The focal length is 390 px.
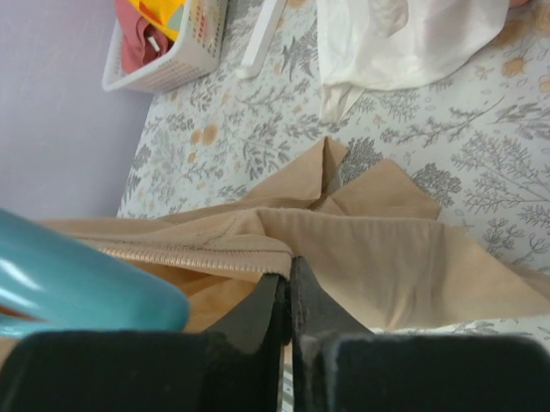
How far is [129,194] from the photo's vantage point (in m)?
0.822

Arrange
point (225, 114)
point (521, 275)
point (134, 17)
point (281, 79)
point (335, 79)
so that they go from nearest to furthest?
1. point (521, 275)
2. point (335, 79)
3. point (281, 79)
4. point (225, 114)
5. point (134, 17)

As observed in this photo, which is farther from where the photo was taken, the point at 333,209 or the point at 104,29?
the point at 104,29

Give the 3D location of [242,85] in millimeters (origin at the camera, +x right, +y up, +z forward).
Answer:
(-54, 199, 647)

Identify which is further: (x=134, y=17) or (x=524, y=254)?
(x=134, y=17)

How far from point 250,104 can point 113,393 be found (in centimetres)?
61.7

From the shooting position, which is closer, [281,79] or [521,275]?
[521,275]

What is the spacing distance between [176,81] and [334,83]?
0.397 metres

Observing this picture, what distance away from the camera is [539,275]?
0.309 m

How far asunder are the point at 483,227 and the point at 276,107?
339 millimetres

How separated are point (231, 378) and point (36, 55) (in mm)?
888

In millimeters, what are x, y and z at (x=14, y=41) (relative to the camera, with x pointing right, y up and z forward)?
(-470, 297, 721)

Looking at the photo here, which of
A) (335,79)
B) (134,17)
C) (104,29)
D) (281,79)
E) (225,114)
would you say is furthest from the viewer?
(104,29)

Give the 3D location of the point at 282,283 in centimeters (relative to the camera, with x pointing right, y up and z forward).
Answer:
(0.2, -2.3, 11.5)

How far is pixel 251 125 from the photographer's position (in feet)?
1.998

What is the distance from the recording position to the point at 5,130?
73.2 cm

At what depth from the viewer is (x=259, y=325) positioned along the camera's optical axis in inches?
3.23

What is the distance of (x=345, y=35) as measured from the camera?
515 mm

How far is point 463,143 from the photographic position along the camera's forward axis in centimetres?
38.0

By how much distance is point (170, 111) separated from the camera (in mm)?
786

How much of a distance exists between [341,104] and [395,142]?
3.50 inches

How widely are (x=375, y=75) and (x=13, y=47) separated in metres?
0.664

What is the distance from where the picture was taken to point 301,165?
51.0cm
